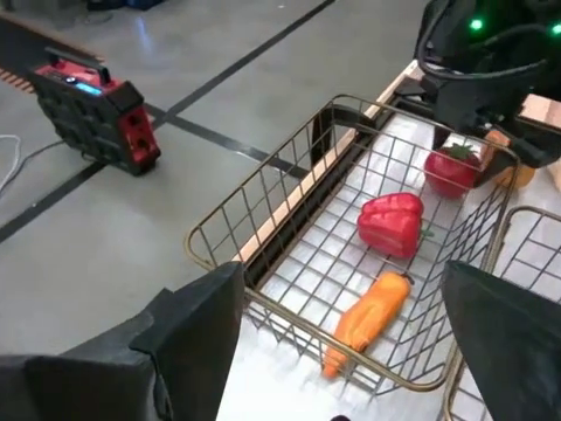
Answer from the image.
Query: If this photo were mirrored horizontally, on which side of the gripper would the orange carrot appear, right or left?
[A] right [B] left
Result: B
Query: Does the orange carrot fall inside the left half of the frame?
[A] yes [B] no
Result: B
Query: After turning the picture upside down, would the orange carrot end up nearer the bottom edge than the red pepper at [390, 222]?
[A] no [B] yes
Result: A
